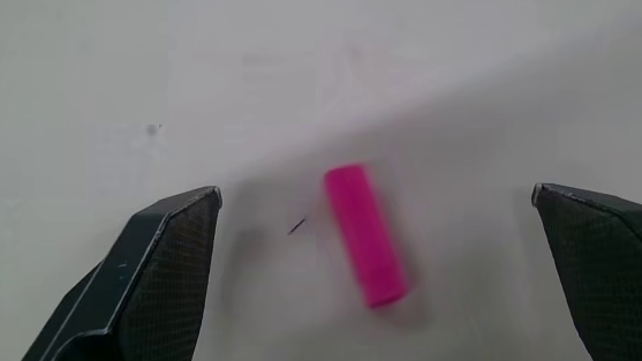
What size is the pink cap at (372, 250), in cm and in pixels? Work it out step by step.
Physical size ≈ 3.6 cm
Endpoints: (340, 166), (393, 304)
Size in the image = sqrt((393 - 340)^2 + (304 - 166)^2) = 148 px
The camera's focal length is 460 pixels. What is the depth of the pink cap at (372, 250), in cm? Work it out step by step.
Depth = focal length * physical size / size in the image = 460 * 3.6 / 148 = 11.2 cm
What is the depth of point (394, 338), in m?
0.101
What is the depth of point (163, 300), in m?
0.070
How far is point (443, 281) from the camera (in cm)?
10.7
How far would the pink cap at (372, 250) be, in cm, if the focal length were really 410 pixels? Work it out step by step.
Depth = focal length * physical size / size in the image = 410 * 3.6 / 148 = 10.0 cm
